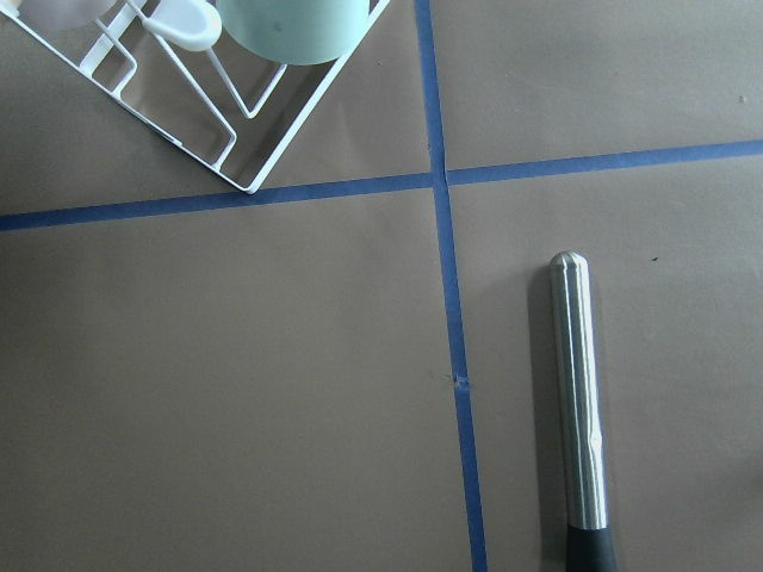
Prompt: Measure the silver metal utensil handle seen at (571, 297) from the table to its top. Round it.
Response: 2 cm

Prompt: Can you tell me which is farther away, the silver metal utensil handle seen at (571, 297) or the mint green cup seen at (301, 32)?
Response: the silver metal utensil handle

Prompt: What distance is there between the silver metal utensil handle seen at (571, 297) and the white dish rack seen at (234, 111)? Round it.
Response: 24 cm

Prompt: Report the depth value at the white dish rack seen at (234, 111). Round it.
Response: 36 cm

